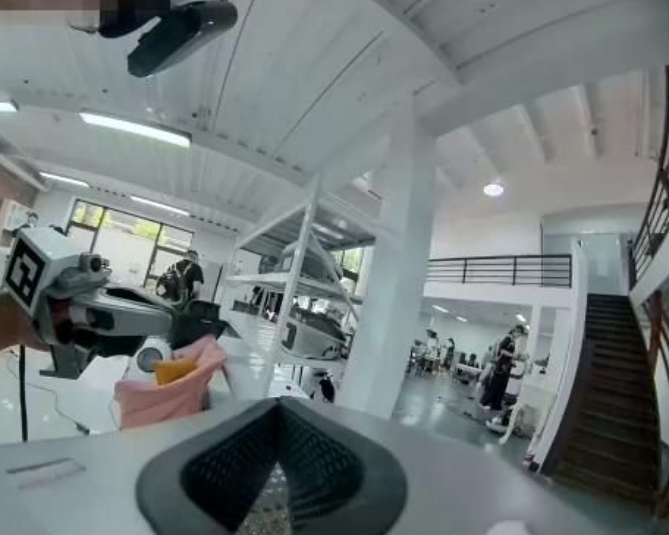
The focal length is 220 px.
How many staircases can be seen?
Just one
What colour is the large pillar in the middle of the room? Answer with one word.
White
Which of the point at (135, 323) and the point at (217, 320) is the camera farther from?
the point at (217, 320)
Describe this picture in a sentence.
A wide-angle view of a bright white indoor workspace with metal shelving, a staircase, a railed upper level and a few people standing around, with gripper parts close to the camera.
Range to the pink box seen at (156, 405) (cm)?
95 cm
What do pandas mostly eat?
Bamboo
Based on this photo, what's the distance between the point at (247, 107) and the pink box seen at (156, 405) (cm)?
260 cm
